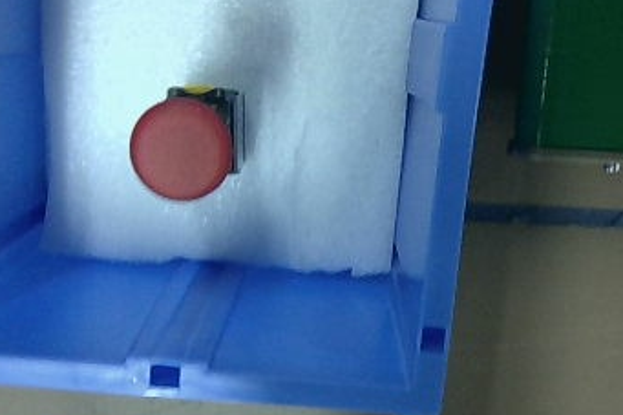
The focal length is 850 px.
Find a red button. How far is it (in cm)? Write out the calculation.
Position in the image: (183, 147)
Edges: (145, 112), (218, 186)
Size in pixels = √((218 - 145)² + (186 - 112)²) = 104 px
Real size ≈ 3.8 cm
Distance = focal length × real size / size in pixels = 850 × 3.8 / 104 = 31.1 cm
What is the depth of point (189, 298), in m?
0.363
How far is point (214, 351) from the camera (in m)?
0.319
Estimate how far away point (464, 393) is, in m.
0.460
